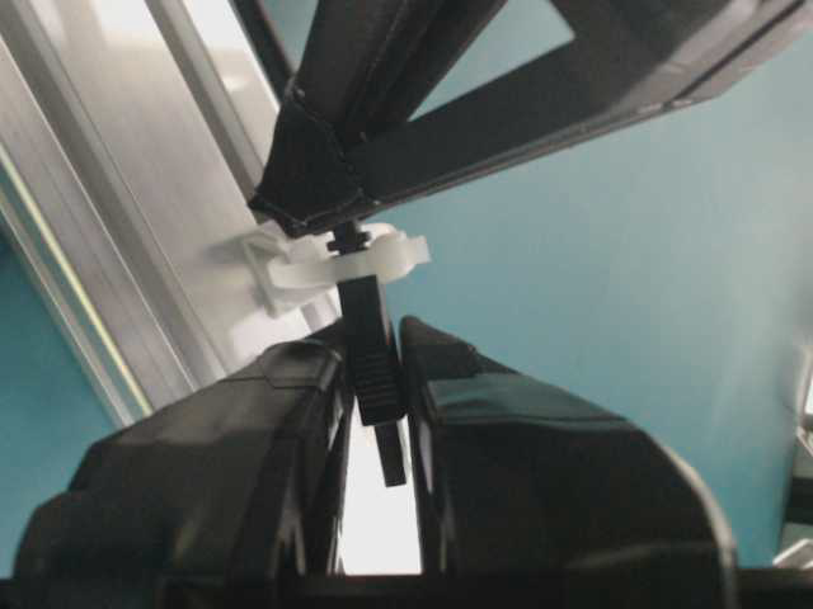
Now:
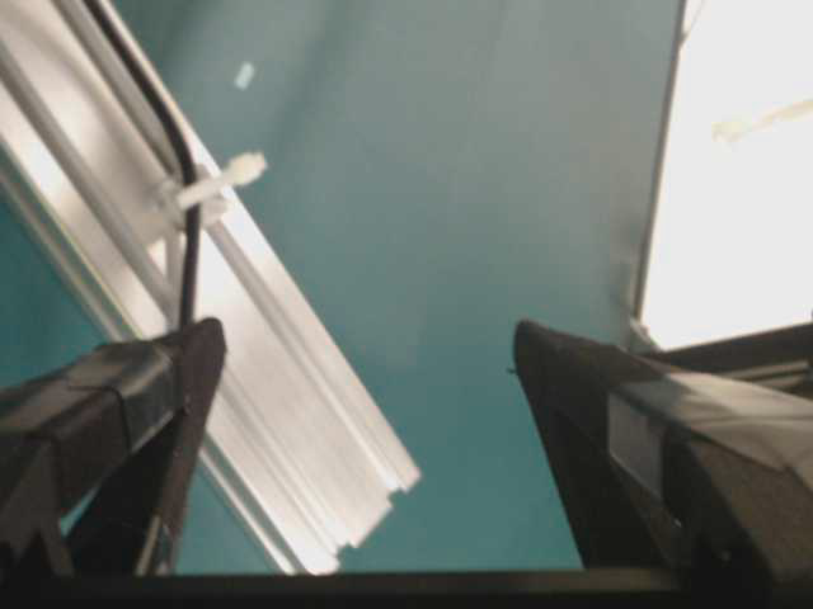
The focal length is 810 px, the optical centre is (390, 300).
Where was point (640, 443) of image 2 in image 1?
on the gripper
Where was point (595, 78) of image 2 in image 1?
[796, 94]
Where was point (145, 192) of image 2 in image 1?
[217, 235]
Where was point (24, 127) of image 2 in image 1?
[32, 113]
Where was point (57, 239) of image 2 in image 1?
[68, 301]
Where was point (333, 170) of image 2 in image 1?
[472, 197]
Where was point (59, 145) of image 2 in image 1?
[87, 148]
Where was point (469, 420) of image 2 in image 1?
hidden
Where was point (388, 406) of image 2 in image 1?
hidden
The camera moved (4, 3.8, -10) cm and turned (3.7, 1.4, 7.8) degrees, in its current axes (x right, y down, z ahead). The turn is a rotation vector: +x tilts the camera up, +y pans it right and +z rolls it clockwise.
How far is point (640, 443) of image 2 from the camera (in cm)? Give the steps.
In image 1: it moves with the camera, so can't triangulate
Depth ≈ 10.1 cm
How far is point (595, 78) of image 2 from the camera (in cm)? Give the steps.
In image 1: (796, 94)
Lens distortion: small
With the camera's turn undone = (796, 94) rotated by (-3.7, -1.4, -7.8) degrees = (738, 101)
Parallax in x = 738 - 595 = 143 px
Pixels from centre = 738 - 390 = 348 px
Depth = (focal length · move right - pixels from centre · move ahead) / parallax = (810 · 4 - 348 · (-10)) / 143 = (3240 - (-3480)) / 143 = 6720 / 143 = 47.0 cm
